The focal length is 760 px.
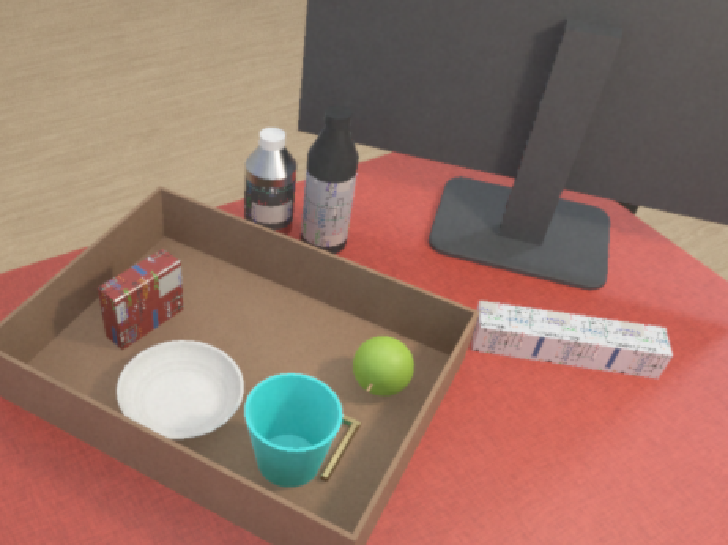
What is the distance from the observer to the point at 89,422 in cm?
67.0

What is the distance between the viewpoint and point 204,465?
2.033ft

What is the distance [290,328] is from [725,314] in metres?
0.518

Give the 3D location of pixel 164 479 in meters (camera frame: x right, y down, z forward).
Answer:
(-0.182, 0.190, 0.669)

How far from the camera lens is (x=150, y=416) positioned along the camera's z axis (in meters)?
0.723

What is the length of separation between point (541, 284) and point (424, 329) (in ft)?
0.642

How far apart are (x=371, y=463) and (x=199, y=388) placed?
0.190m

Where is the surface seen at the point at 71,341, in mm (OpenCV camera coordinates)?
(-316, 73, 788)

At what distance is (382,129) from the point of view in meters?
0.977

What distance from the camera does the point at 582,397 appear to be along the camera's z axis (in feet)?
2.719

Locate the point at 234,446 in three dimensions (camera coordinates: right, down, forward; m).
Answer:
(-0.125, 0.169, 0.717)

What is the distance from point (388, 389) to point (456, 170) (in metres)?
0.459

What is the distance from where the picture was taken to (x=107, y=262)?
2.739 feet

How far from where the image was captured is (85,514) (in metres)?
0.643

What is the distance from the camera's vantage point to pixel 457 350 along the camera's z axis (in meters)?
0.753

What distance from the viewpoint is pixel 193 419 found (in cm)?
72.9
